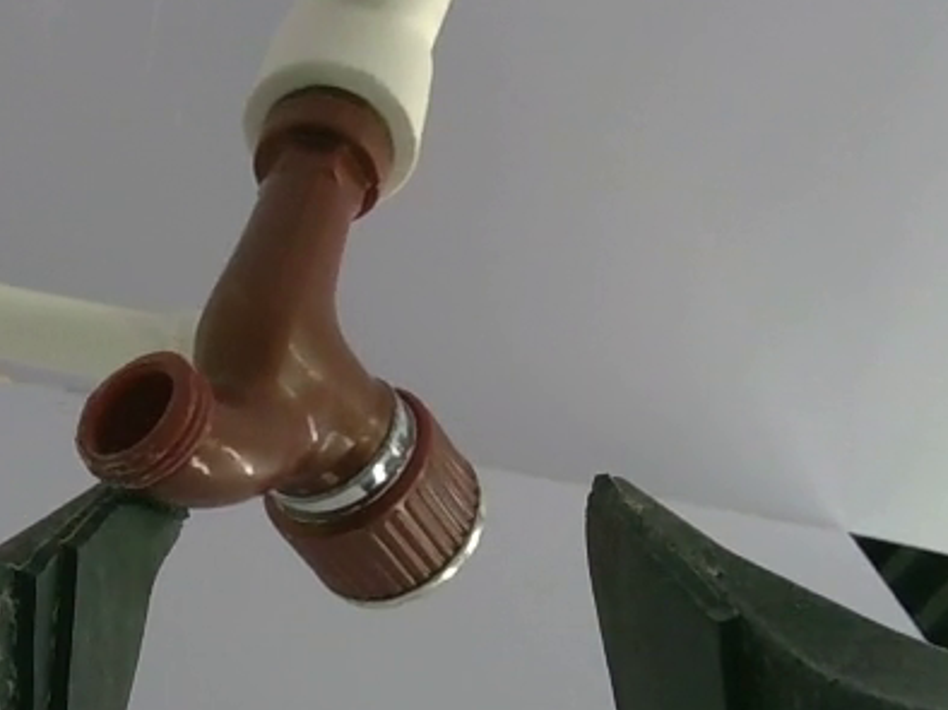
Prompt: How far does the copper faucet @ (275, 412) sit from the gripper fingertips? Reply in plain English.
Response: The Euclidean distance from the gripper fingertips to the copper faucet @ (275, 412) is 2.0cm.

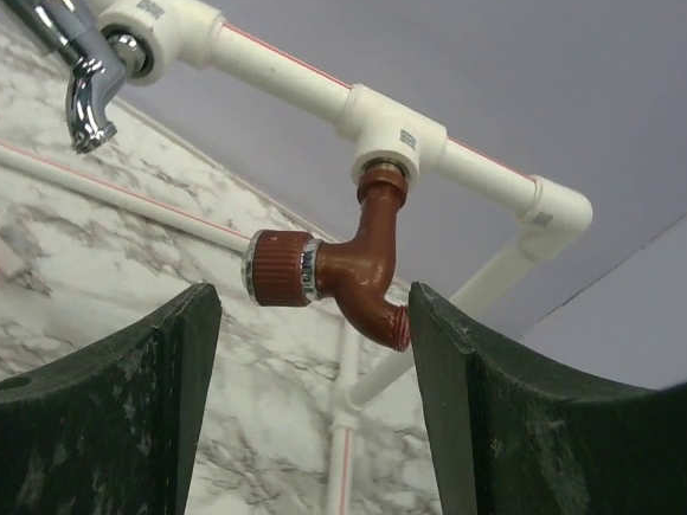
Prompt: How far does the copper faucet @ (290, 269) sit from the gripper fingertips? Reply in plain English.
Response: The Euclidean distance from the gripper fingertips to the copper faucet @ (290, 269) is 6.2cm.

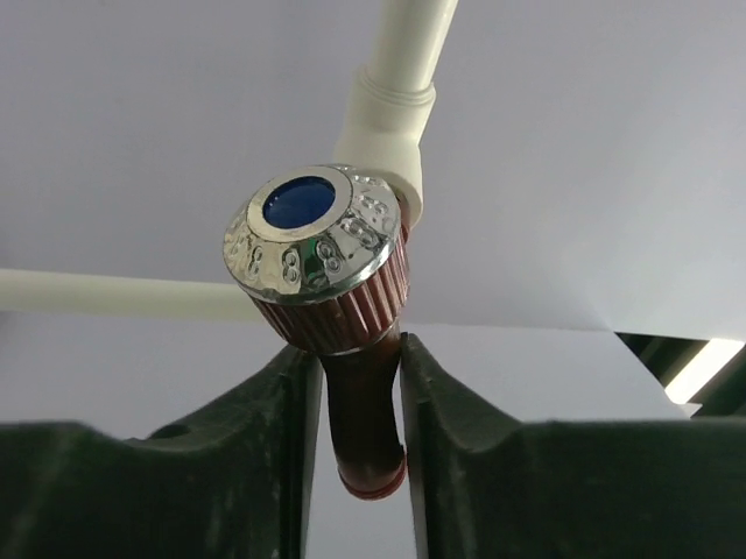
Prompt: How far does the pipe @ (27, 291) sit from the gripper fingertips? Reply in plain English.
Response: The Euclidean distance from the gripper fingertips to the pipe @ (27, 291) is 23.7cm.

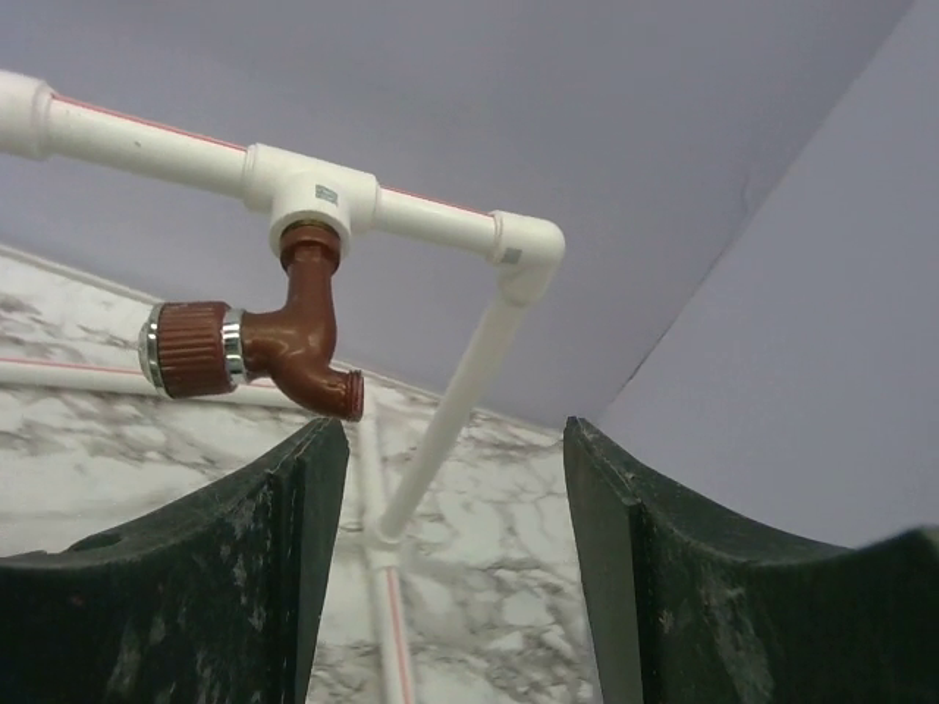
Prompt: How far does the copper faucet @ (203, 348) sit from the gripper fingertips? Reply in plain English.
Response: The Euclidean distance from the gripper fingertips to the copper faucet @ (203, 348) is 11.1cm.

